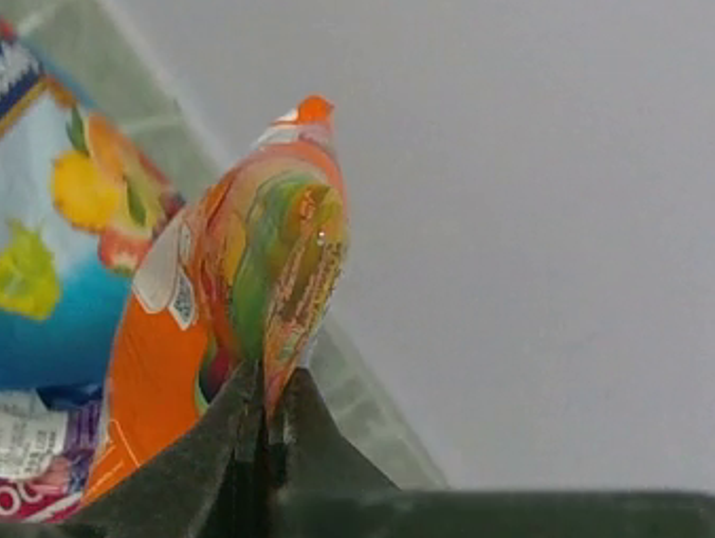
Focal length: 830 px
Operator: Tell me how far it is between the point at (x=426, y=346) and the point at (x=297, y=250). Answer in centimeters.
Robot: 38.6cm
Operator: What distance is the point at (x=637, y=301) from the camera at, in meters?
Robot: 0.409m
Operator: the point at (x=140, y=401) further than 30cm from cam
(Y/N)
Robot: N
